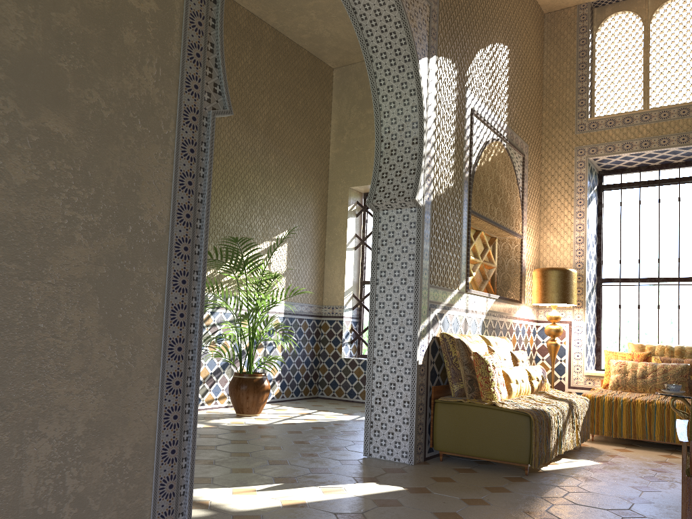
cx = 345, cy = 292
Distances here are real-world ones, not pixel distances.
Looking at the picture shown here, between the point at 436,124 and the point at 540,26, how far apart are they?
5.49 meters

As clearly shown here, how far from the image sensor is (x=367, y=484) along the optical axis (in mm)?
6055

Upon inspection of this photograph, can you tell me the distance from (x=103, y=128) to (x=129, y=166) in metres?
0.27

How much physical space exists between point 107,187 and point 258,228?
340 inches

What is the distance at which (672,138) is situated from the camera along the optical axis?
10.3 metres

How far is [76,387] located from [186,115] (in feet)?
6.60

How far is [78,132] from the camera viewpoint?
357 cm

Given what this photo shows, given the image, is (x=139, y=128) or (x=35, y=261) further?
(x=139, y=128)

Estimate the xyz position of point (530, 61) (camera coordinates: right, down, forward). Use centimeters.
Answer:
(341, -427, 1105)

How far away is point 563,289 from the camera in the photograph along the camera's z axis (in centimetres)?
1010

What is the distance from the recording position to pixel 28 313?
3322 mm

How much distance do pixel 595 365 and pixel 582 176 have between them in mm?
3601

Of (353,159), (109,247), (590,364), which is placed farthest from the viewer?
(353,159)

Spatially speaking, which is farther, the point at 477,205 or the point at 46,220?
the point at 477,205

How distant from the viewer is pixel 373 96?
7.63 metres

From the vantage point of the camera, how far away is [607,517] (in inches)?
207

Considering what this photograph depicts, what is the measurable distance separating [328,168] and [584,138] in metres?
5.86

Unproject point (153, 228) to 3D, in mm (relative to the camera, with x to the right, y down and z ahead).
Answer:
(-1297, -436, 4024)

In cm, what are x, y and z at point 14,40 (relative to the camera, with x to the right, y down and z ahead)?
(-181, -138, 327)

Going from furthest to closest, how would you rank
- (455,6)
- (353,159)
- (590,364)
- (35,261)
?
(353,159) > (590,364) > (455,6) > (35,261)

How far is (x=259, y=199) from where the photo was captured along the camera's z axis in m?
12.4

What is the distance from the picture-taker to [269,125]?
1266 cm

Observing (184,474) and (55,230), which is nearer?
(55,230)
